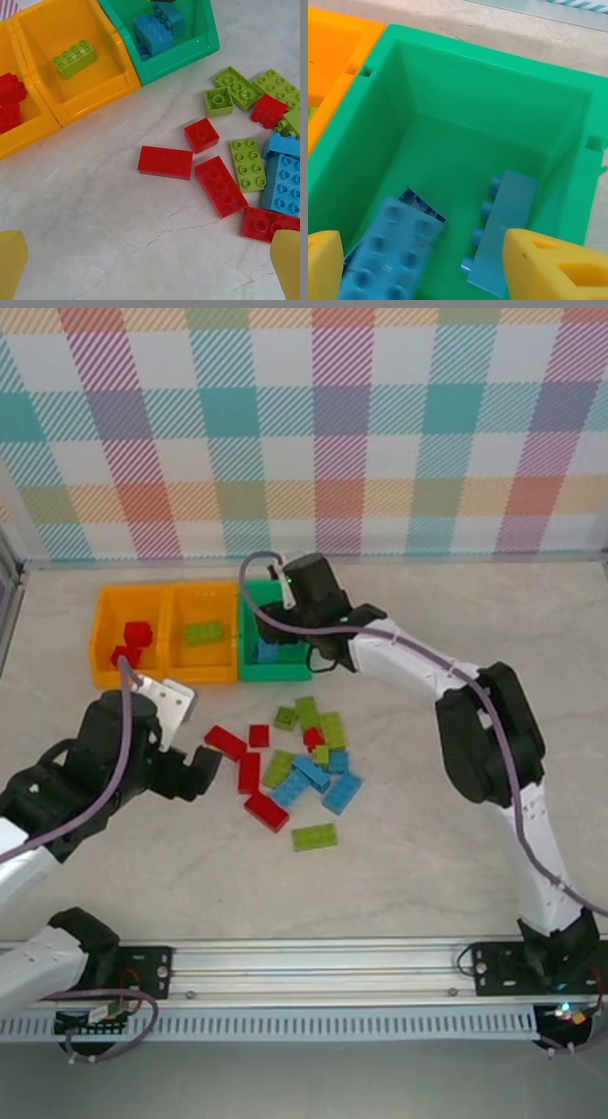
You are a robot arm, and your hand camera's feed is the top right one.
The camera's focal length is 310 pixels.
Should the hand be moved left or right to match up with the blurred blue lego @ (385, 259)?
left

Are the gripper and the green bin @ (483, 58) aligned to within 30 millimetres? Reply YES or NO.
NO

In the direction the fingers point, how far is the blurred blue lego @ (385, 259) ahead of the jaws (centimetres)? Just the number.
3.8

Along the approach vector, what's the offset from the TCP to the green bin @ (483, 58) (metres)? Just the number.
0.087

